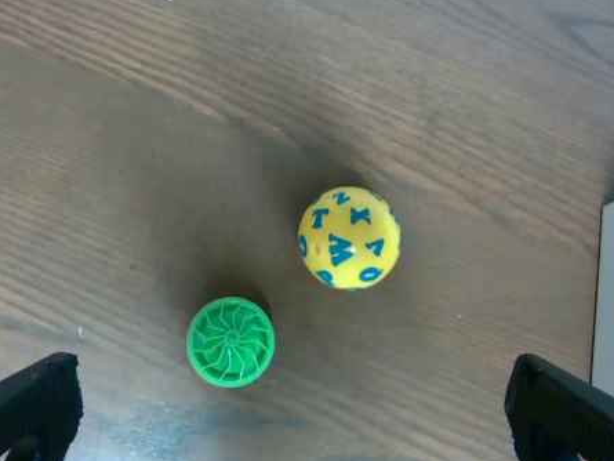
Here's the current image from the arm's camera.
Would a robot that believes the green ribbed disc seen at [231, 337] is further right than the yellow ball seen at [349, 227] in this view be mistaken? yes
Suppose the yellow ball seen at [349, 227] leans over sideways onto the green ribbed disc seen at [231, 337]. Which side of the yellow ball seen at [349, 227] should be propped, left or right, camera's view? left
